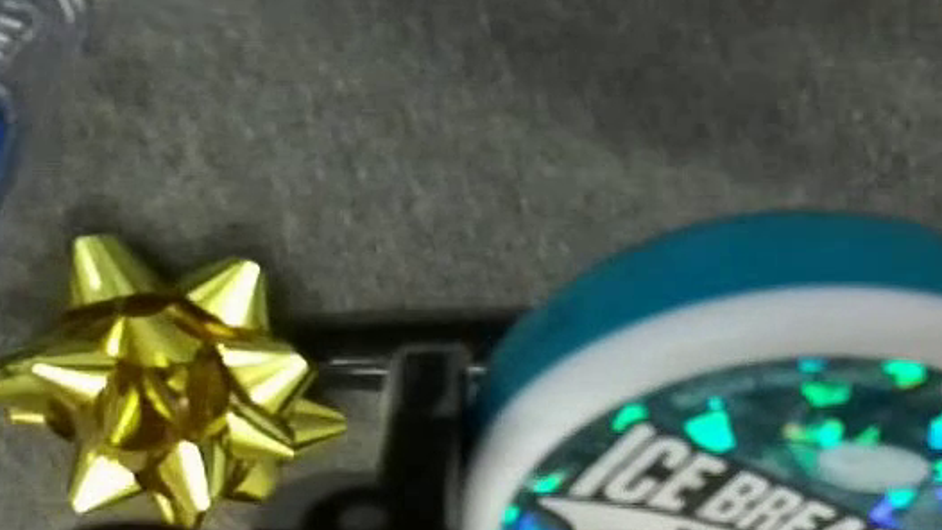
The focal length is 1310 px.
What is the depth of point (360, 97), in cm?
23.5
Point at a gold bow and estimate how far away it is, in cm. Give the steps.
Pixel: (165, 384)
Opposite edges: (73, 444), (268, 290)
Size in the image = √((268 - 73)² + (444 - 290)²) = 248 px
Physical size ≈ 4.9 cm
Distance from the camera = focal length × physical size / size in the image = 1310 × 4.9 / 248 = 25.9 cm
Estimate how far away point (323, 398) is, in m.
0.286
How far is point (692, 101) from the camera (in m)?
0.239
